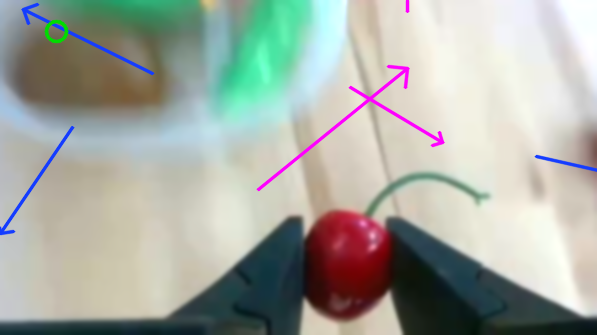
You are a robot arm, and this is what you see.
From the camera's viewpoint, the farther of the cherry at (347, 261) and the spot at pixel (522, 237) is the spot at pixel (522, 237).
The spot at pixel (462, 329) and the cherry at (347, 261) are 0.030 m apart.
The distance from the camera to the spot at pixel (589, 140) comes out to 0.225 m.
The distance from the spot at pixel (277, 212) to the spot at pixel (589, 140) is 0.187 m.
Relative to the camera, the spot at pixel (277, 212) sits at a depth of 0.212 m.
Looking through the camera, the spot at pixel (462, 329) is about 0.063 m away.
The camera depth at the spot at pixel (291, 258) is 0.079 m.
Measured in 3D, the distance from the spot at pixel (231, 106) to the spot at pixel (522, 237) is 0.174 m.
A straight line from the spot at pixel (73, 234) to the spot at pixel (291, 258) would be 0.170 m long.
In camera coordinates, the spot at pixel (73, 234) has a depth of 0.206 m.
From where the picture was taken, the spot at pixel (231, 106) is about 0.177 m away.
